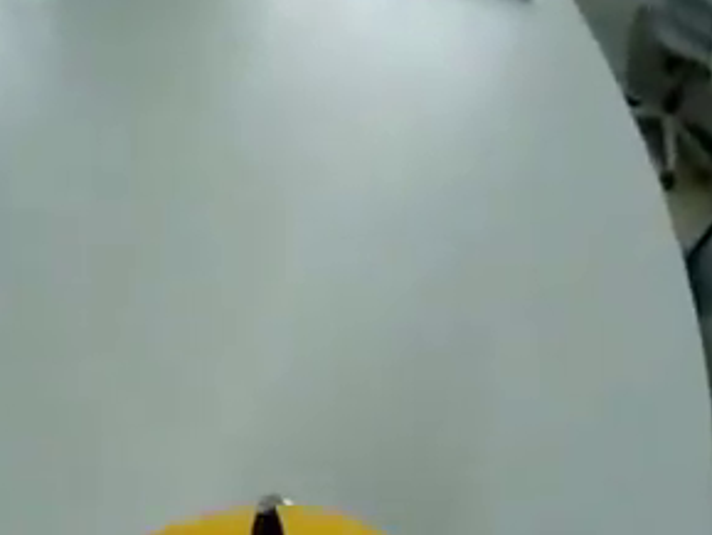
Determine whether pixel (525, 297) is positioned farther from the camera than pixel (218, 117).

No.

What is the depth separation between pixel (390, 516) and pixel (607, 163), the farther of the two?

Around 18.6 cm.

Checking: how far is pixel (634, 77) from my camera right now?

Around 187.8 cm.

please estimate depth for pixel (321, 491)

Around 18.8 cm.

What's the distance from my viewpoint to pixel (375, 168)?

Around 31.0 cm.

